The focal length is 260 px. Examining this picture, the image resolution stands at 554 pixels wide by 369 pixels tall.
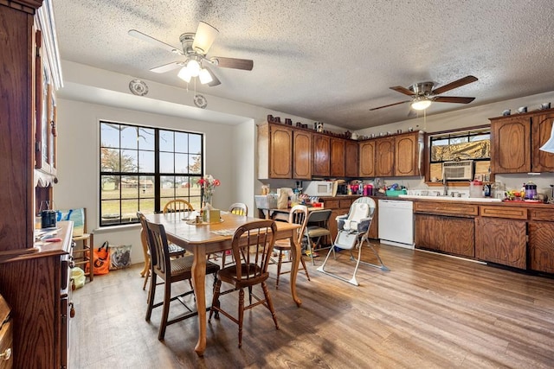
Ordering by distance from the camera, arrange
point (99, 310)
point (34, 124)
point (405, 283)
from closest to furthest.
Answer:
point (34, 124) < point (99, 310) < point (405, 283)

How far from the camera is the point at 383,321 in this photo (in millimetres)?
2234

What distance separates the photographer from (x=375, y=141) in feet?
18.6

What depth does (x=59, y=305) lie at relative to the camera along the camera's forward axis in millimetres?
1218

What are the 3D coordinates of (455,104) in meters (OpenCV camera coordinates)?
(3.02, -1.35, 4.35)

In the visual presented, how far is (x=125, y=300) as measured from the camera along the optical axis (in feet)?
8.58

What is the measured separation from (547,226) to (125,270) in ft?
18.2

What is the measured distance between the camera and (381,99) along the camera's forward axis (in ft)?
13.4

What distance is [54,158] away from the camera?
8.86 ft

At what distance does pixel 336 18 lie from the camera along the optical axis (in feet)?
6.85

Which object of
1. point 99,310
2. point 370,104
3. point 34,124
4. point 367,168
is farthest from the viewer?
point 367,168

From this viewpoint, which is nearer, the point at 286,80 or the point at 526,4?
the point at 526,4

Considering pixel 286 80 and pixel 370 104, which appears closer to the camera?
pixel 286 80

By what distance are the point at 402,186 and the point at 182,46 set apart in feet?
16.0

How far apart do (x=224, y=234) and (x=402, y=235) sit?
3.84m

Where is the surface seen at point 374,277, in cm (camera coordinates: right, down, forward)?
(123, 118, 324)

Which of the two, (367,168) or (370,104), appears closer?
(370,104)

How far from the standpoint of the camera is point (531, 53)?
8.54ft

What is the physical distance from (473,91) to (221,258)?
449 centimetres

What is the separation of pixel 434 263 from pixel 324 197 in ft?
6.55

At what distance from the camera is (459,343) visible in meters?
1.93

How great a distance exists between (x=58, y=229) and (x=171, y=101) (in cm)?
219

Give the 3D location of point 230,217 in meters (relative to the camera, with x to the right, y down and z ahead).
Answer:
(-0.56, 0.40, 3.09)
